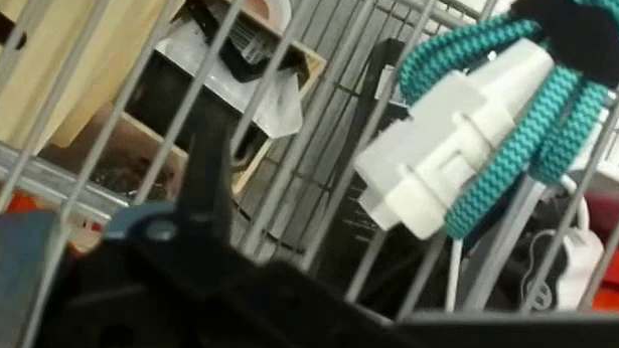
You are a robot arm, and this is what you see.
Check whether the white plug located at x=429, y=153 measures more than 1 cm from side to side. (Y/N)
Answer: Y
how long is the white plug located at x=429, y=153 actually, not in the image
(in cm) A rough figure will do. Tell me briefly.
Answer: About 8 cm, I think.
